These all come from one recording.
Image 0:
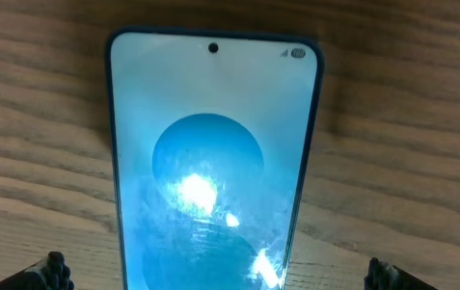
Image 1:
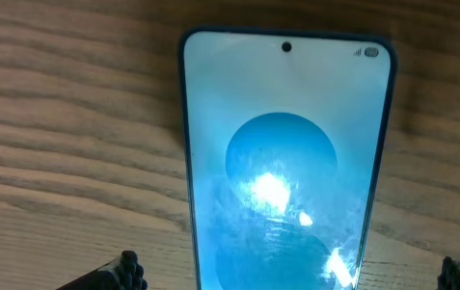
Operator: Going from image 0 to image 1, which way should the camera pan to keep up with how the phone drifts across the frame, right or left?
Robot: Right
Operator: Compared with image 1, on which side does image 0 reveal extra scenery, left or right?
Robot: Right
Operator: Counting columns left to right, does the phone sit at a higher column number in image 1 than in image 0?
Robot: Yes
